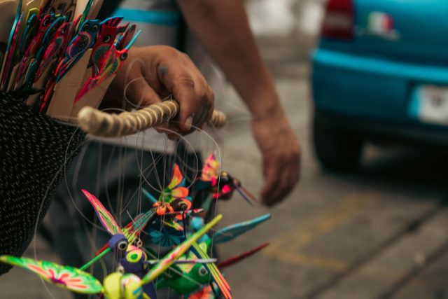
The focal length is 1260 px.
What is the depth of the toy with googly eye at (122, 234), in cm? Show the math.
Edges: (84, 189), (84, 270)
Real size ≈ 6.5 cm
Apparent size = 270 - 189 = 81 px
Distance = focal length × real size / apparent size = 1260 × 6.5 / 81 = 101.1 cm
